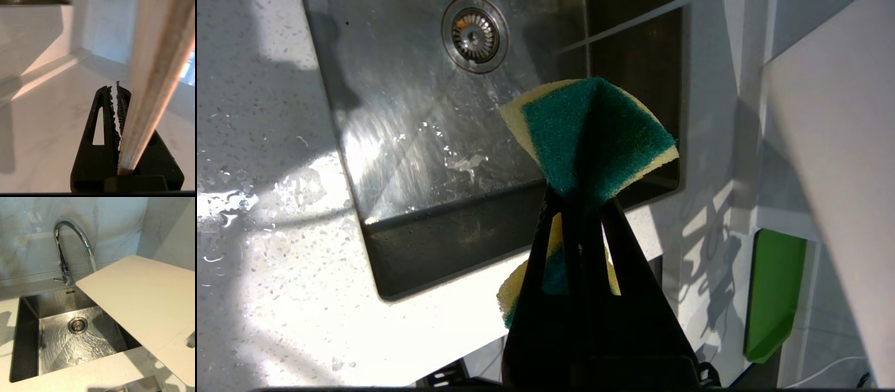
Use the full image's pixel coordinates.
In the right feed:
1. Report the depth difference of pixel column 736, row 132 with respect to pixel column 251, row 185.
(1) 391 mm
(2) 42 mm
(3) 186 mm
(4) 89 mm
(1)
2. Report the depth difference of pixel column 560, row 45 with respect to pixel column 224, row 127.
(1) 1582 mm
(2) 227 mm
(3) 434 mm
(4) 828 mm
(3)
3. Report the depth difference of pixel column 415, row 132 with respect to pixel column 246, row 135.
(1) 187 mm
(2) 434 mm
(3) 285 mm
(4) 122 mm
(3)
4. Given 600 mm, is pixel column 204, row 208 nearer the camera than that?
(1) No
(2) Yes
(2)
5. Please compute the straight-line distance between pixel column 736, row 132 and pixel column 560, row 45.
(1) 371 mm
(2) 147 mm
(3) 233 mm
(1)
6. I need the actual distance from pixel column 415, row 132 to pixel column 204, row 208, not the on-screen one.
(1) 164 mm
(2) 314 mm
(2)
7. Can you estimate how far pixel column 251, row 185 is from pixel column 246, row 135?
(1) 37 mm
(2) 64 mm
(3) 21 mm
(1)
